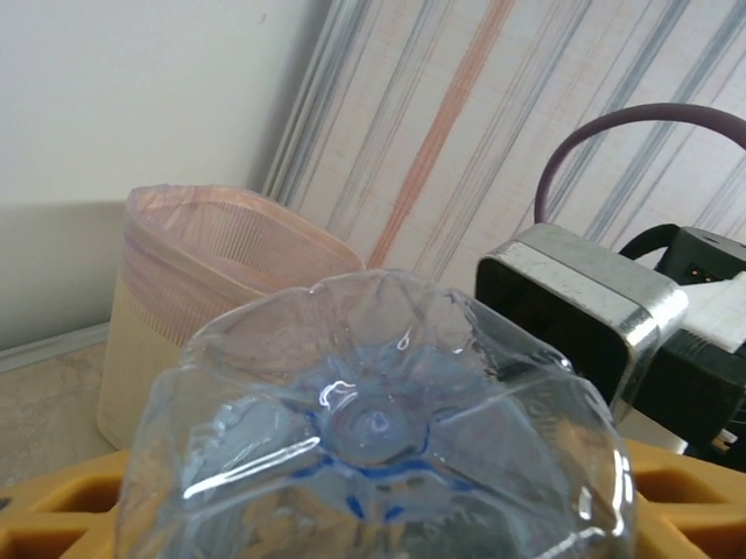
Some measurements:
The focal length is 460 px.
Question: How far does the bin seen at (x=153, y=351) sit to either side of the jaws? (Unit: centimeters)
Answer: left: 22.8

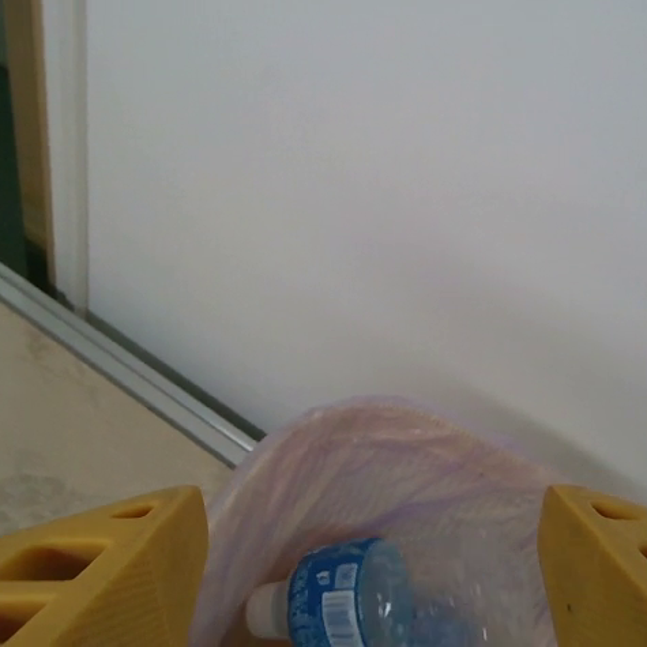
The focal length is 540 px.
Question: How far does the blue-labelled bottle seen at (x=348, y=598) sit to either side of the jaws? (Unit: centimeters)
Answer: left: 1.2

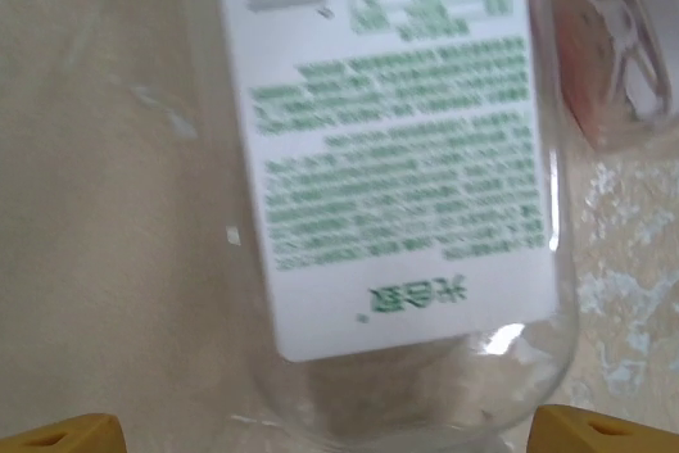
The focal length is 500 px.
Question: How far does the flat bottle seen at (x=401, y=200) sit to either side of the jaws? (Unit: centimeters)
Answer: right: 1.4

